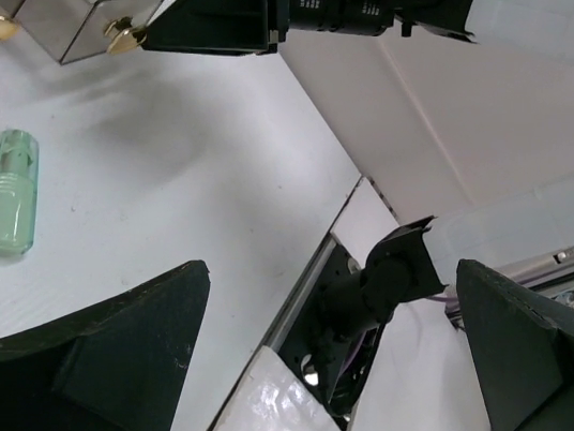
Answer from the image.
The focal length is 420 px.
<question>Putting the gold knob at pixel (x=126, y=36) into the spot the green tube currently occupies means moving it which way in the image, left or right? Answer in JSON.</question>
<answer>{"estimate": "left"}</answer>
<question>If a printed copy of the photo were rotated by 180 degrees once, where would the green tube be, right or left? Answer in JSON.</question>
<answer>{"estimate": "right"}</answer>
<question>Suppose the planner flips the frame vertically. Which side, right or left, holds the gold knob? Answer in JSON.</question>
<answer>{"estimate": "left"}</answer>
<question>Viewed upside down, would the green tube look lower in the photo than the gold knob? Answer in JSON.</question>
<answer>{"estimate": "no"}</answer>
